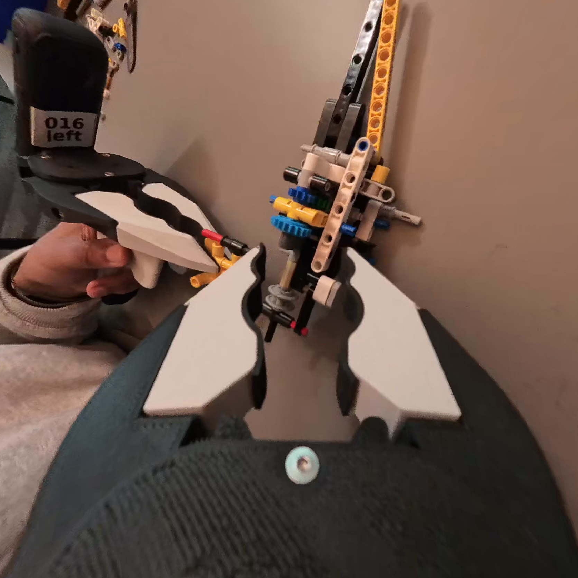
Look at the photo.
Q: I want to know how far pixel x=185, y=242 is from the camera. In centimetres, please.
A: 17.8 cm
Q: How far does pixel x=295, y=79 sit from pixel x=420, y=235 (centimetres)?
A: 13.8 cm
Q: Depth of pixel x=420, y=235 from the viewer (centimetres)?
A: 15.6 cm
Q: Distance, pixel x=71, y=405 to pixel x=75, y=284 (centimetres)?
A: 12.1 cm
Q: what depth is pixel x=71, y=405 at
In centimetres, please.
A: 28.7 cm
Q: Need the farther of pixel x=295, y=79 and pixel x=185, y=6 from the camera.
A: pixel x=185, y=6
